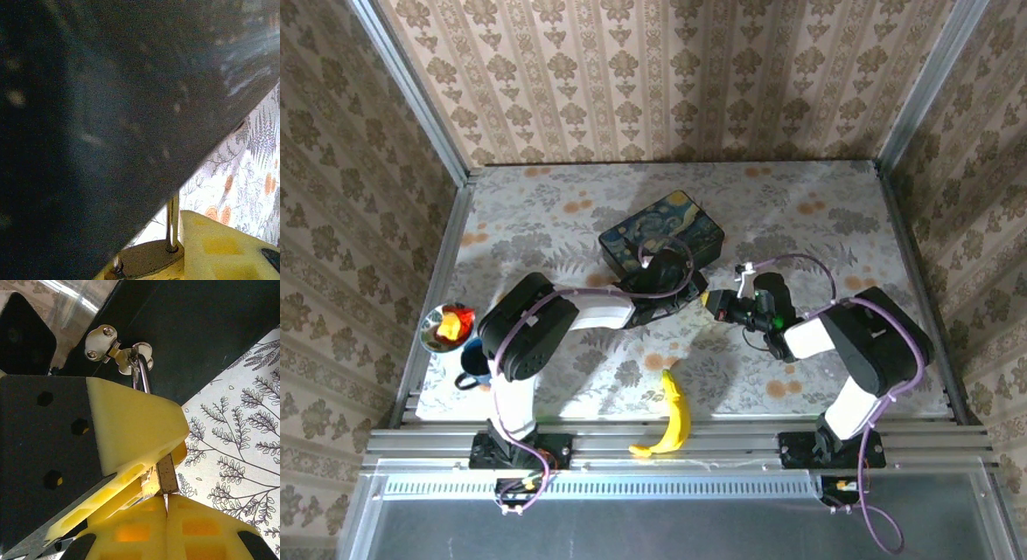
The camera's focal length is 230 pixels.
Operator: How close are the fingertips to the key at 165,501, distance-wise in meters? Just the number.
Robot: 0.01
